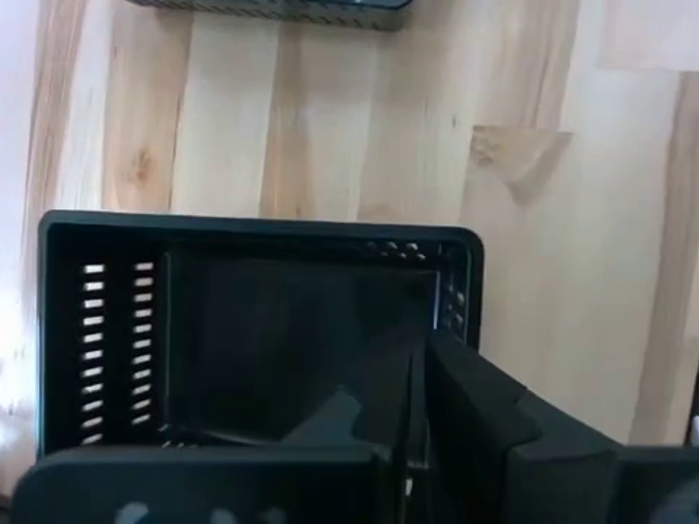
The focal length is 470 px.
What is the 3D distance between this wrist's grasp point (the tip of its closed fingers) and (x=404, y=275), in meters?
0.101

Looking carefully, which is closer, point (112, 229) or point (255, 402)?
point (112, 229)

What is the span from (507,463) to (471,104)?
0.185 metres

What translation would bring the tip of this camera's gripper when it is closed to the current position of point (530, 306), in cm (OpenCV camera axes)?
(6.5, 0.0, 9.7)

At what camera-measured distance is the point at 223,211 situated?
0.793 feet

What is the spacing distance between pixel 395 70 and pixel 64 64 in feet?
0.591

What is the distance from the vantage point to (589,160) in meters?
0.197

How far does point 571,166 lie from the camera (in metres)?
0.199

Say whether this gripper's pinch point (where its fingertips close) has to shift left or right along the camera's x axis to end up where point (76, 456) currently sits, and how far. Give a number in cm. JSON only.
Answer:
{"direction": "left", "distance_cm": 3.7}

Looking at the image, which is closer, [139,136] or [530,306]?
[530,306]

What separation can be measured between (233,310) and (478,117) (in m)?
0.145

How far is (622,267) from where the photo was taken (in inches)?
7.67

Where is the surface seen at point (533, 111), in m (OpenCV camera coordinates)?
(0.081, -0.066, 0.202)

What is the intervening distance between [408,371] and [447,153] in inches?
5.96

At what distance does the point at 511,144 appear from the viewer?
205 mm

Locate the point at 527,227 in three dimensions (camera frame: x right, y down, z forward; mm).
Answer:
(79, -15, 205)

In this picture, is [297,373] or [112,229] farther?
[297,373]

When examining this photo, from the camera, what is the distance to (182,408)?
0.237 m

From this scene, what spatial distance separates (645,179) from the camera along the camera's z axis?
0.629ft

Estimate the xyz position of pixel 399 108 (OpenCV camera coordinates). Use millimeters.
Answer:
(24, -71, 218)

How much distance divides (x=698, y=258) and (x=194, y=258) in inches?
8.80

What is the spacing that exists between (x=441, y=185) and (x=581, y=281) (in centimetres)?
7.5

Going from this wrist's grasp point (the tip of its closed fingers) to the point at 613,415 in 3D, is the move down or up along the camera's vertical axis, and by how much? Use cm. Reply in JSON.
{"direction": "down", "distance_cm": 4.7}

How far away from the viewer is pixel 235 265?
22.8 cm

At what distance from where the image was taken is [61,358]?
0.190 metres
